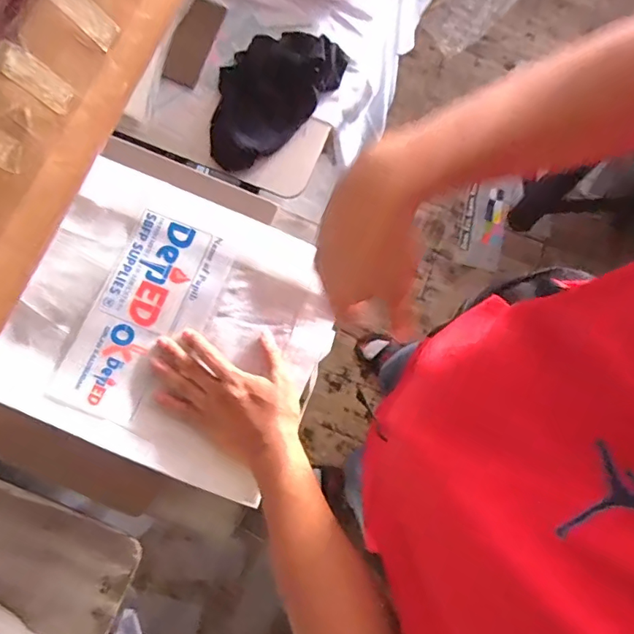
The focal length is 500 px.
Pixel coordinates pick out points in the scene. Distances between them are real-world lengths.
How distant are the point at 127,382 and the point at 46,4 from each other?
421 mm

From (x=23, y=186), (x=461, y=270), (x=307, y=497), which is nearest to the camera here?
(x=23, y=186)

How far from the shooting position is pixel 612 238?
145.9 centimetres

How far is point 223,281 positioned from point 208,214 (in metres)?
0.082

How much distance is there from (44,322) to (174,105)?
1.253ft

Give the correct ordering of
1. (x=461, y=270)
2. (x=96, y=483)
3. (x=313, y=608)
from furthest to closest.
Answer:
(x=461, y=270) > (x=96, y=483) > (x=313, y=608)

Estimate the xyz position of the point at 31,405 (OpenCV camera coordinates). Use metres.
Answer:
(-0.302, 0.094, 0.525)

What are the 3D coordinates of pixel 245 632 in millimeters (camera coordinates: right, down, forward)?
(-190, 842, 1320)

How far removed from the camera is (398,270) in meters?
0.345

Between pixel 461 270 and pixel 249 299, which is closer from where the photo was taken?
pixel 249 299

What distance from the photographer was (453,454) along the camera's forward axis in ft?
0.958

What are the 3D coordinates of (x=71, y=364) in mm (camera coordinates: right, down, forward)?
(-268, 52, 539)

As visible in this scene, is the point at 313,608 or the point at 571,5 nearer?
the point at 313,608

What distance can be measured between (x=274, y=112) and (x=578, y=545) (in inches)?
26.50

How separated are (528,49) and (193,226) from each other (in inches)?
62.43

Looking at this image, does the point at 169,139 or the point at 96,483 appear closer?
the point at 96,483

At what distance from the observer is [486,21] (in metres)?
1.608

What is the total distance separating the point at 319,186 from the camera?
4.846 ft

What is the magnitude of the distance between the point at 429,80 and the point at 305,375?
1.420m

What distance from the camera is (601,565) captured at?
0.184 metres

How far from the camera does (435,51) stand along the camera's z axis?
159.3 cm

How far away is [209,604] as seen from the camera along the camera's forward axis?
4.357 feet

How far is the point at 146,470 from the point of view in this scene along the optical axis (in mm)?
525
